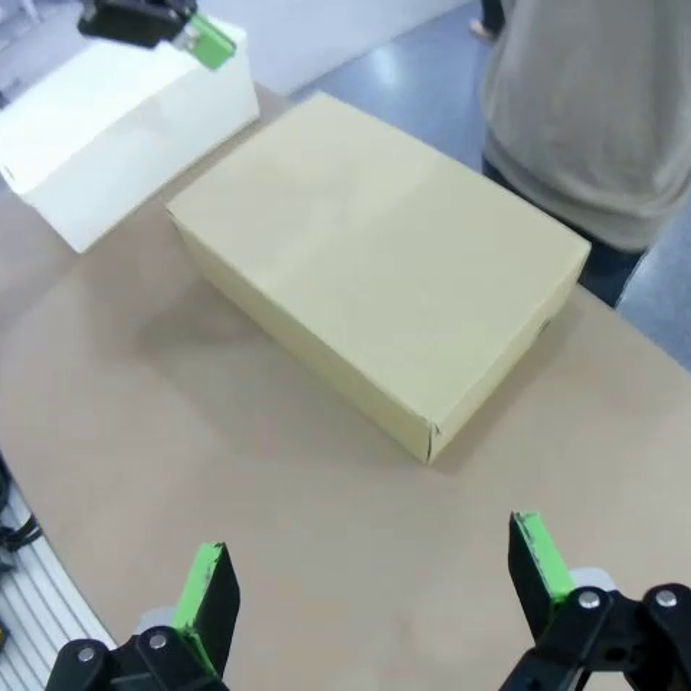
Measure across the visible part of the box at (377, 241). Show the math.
True size ≈ 23.4 cm
Edge pixels: (288, 348), (447, 158)
Size in pixels = √((447 − 288)² + (348 − 158)²) = 248 px
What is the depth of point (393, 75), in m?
2.250
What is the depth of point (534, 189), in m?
0.725
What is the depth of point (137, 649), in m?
0.088
